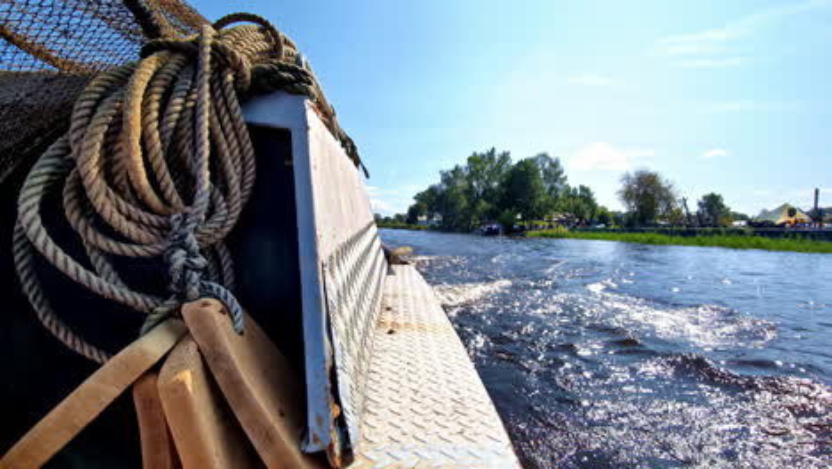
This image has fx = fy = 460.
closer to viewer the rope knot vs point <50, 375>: The rope knot
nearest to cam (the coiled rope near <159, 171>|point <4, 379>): The coiled rope near <159, 171>
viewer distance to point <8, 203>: 39.4 inches
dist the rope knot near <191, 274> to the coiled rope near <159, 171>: 8.0 inches
